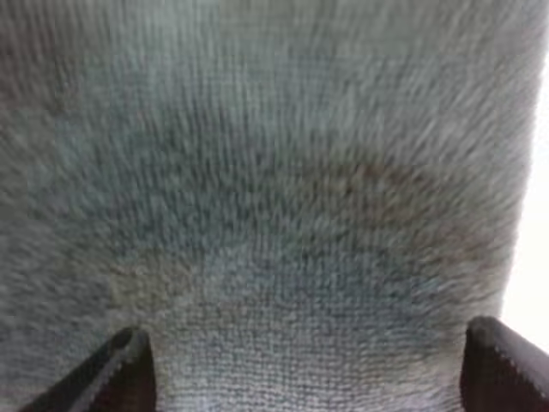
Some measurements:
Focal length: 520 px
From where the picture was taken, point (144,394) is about 3.6 inches away.
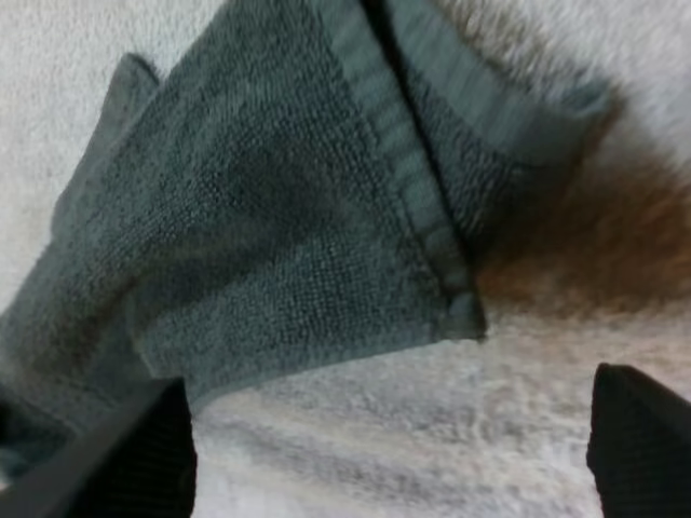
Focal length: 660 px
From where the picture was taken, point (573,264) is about 7.1 inches away.
